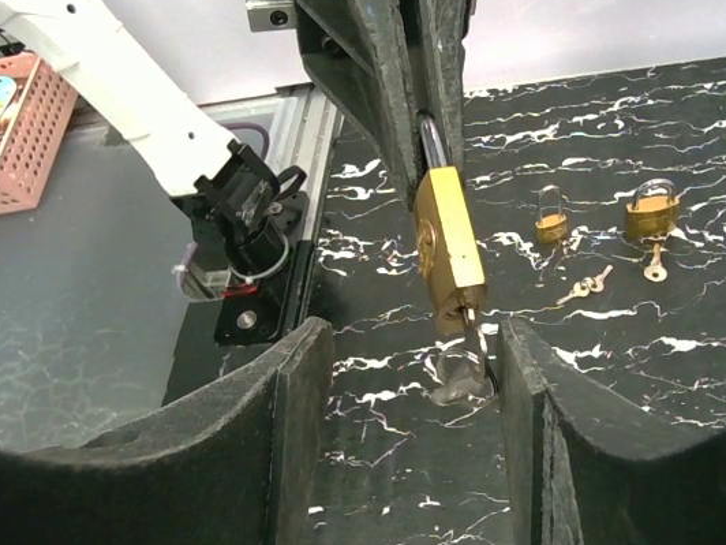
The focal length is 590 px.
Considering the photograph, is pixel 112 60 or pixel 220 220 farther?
pixel 220 220

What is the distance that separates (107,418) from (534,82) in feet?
1.978

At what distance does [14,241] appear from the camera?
819 millimetres

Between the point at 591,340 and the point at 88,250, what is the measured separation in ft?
1.965

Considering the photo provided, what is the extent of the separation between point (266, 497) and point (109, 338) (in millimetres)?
622

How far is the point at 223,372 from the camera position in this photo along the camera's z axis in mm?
591

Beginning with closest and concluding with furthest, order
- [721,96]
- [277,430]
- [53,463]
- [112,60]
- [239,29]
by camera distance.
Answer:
[53,463] < [277,430] < [112,60] < [721,96] < [239,29]

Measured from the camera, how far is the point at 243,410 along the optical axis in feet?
0.292

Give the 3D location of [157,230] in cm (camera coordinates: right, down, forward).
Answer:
(-24.4, -5.1, 75.0)

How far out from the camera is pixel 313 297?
2.021ft

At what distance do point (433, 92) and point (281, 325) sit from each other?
0.469 meters

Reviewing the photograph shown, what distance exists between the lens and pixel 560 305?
1.719 ft

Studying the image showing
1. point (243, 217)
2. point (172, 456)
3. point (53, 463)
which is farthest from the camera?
point (243, 217)

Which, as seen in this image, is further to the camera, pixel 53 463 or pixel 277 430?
pixel 277 430

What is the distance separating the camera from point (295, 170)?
630 millimetres

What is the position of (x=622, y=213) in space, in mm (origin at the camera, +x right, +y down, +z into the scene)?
(260, -59, 563)

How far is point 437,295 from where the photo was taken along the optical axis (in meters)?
0.140

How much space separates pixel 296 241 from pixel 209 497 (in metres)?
0.594

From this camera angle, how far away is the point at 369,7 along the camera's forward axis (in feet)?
0.491

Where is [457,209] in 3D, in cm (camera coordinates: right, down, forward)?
(2.3, -1.5, 13.9)

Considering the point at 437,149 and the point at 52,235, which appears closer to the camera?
the point at 437,149

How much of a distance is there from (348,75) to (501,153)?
498 millimetres

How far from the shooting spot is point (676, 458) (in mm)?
40
